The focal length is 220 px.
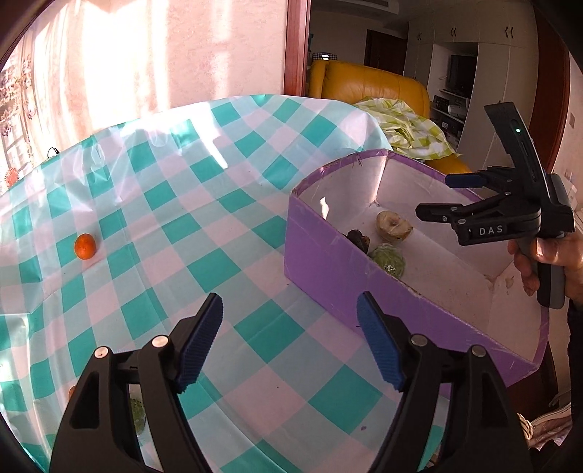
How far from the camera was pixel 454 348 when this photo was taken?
11.9 centimetres

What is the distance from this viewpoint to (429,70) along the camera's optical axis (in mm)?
1854

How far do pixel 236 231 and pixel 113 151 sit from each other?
0.331 meters

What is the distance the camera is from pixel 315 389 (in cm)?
18.0

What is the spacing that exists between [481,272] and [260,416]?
1.312 feet

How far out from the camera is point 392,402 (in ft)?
0.541

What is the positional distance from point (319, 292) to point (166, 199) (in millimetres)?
330

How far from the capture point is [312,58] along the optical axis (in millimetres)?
2836

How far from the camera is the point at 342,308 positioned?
21.4 centimetres

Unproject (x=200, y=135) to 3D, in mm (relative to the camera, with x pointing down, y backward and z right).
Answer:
(-233, -438, -203)

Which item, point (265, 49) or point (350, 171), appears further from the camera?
point (265, 49)

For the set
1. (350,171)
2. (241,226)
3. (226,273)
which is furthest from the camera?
(241,226)

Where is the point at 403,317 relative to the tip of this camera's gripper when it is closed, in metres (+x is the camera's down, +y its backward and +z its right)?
(0.022, -0.013, 0.083)

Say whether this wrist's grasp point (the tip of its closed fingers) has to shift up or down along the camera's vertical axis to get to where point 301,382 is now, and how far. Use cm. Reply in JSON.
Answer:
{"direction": "down", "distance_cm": 10.3}

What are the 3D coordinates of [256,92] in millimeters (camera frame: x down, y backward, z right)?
(-501, -642, -116)

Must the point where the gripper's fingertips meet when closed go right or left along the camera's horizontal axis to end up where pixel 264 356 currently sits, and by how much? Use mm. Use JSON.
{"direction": "left", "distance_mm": 26}

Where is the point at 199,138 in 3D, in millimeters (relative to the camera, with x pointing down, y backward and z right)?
(-225, -438, -203)

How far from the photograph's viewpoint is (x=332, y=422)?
6.05 inches

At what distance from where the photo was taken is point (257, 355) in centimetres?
20.3

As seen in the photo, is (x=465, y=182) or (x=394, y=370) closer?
(x=394, y=370)

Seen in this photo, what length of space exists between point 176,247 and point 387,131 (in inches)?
41.11

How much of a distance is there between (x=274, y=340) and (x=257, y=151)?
1.237 feet

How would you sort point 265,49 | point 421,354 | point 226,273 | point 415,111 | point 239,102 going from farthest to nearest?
point 415,111 > point 265,49 > point 239,102 > point 226,273 > point 421,354

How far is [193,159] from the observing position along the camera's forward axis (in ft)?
1.402

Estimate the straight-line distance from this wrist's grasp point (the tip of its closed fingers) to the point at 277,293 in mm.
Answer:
134

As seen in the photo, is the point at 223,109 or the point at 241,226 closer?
the point at 241,226

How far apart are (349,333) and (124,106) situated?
3.637 feet
